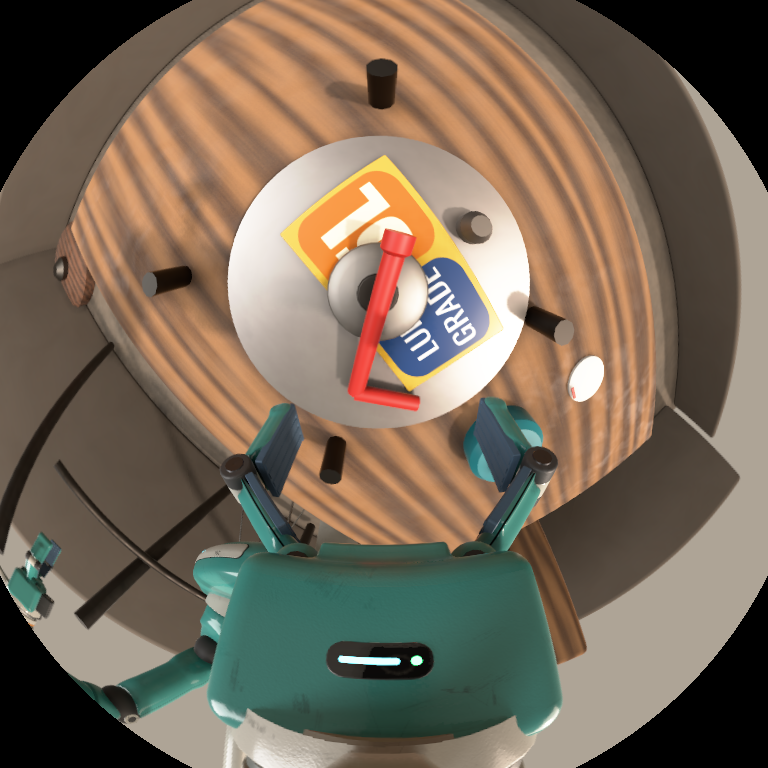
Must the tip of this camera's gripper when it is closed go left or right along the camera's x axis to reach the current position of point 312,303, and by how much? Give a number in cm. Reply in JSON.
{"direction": "left", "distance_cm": 5.9}

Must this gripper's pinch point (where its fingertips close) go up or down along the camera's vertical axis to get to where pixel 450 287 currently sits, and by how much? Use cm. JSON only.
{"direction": "up", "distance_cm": 9.2}

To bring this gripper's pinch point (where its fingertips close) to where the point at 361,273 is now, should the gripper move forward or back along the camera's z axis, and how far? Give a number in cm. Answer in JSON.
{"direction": "forward", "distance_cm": 3.6}

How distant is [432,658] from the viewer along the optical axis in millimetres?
26

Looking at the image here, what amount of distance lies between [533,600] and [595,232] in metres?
0.30

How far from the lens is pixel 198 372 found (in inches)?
9.15

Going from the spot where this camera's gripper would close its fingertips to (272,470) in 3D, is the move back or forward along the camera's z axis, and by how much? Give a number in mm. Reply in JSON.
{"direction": "back", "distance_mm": 36}

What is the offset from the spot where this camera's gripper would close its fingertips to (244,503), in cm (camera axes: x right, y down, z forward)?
(-5.5, 2.7, -5.3)

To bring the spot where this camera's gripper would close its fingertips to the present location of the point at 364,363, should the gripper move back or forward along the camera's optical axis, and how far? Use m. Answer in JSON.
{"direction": "forward", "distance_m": 0.055}

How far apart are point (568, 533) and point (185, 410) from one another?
2.61 m

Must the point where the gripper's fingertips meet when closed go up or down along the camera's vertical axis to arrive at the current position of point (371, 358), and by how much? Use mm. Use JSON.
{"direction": "up", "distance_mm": 37}

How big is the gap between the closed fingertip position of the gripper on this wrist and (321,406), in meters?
0.12

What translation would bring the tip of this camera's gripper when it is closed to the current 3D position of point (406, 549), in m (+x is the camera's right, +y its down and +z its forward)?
(0.004, 0.021, -0.082)

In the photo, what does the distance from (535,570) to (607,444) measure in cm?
48.3

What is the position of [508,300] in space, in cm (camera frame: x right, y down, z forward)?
(10.5, -7.0, 19.3)

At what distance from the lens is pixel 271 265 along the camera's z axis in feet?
0.58

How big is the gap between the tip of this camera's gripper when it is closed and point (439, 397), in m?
0.11

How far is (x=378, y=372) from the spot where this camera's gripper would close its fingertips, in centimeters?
9.3

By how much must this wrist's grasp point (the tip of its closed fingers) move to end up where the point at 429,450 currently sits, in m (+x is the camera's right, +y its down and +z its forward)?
(0.049, 0.056, 0.146)

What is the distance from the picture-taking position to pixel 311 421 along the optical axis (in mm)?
261
